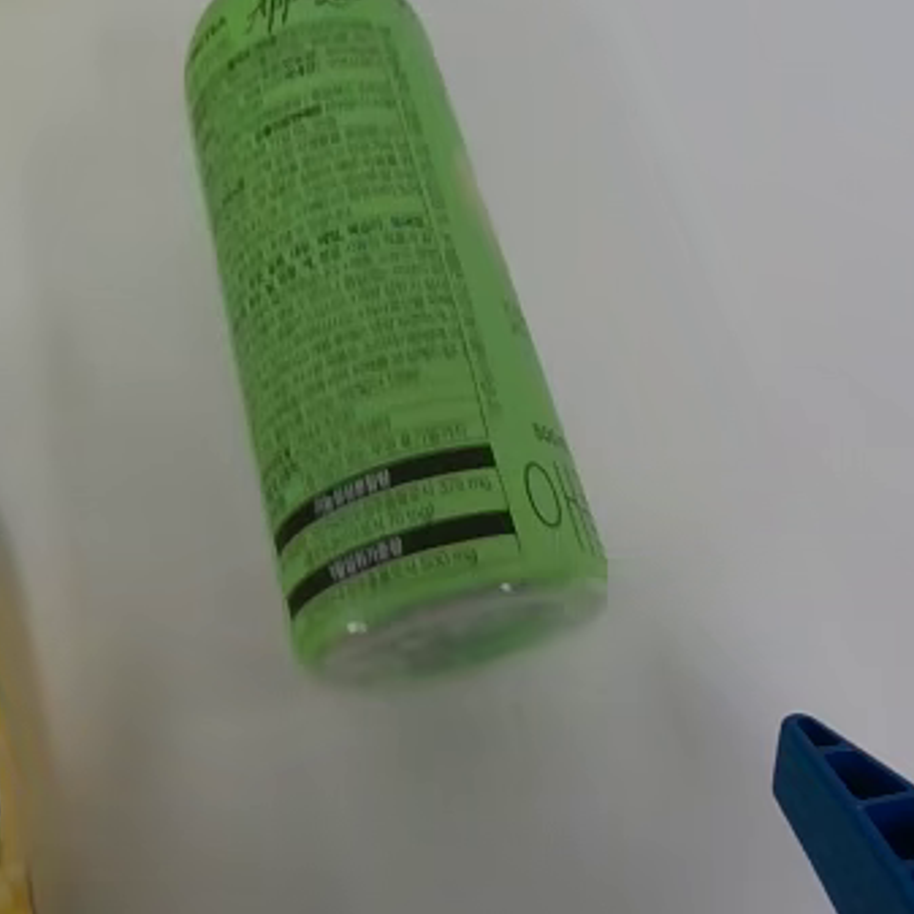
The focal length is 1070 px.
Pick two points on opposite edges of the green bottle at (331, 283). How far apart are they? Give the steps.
Actual size ≈ 5.8 cm
Edge pixels: (230, 309), (496, 243)
Size in the image = √((496 − 230)² + (309 − 243)²) = 274 px
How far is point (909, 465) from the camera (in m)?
0.250
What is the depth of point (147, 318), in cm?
28.5
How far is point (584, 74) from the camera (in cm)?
30.5
